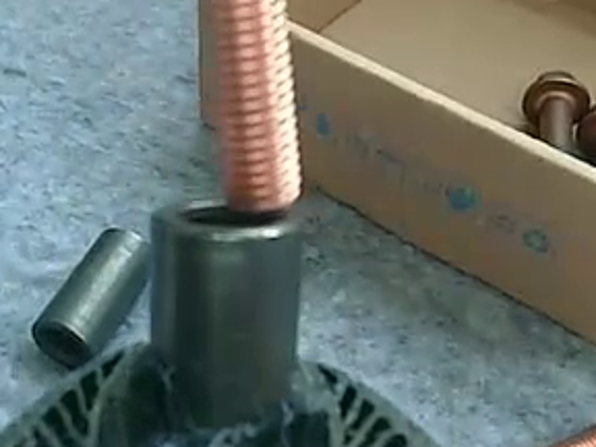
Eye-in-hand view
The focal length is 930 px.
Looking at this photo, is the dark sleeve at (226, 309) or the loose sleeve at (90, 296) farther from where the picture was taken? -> The loose sleeve
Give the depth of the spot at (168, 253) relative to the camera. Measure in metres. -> 0.105 m
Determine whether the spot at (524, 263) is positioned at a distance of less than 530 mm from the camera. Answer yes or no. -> Yes
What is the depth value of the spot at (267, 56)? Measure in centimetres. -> 10.0 cm
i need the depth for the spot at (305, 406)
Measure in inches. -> 4.4 in
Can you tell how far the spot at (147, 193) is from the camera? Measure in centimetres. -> 27.9 cm
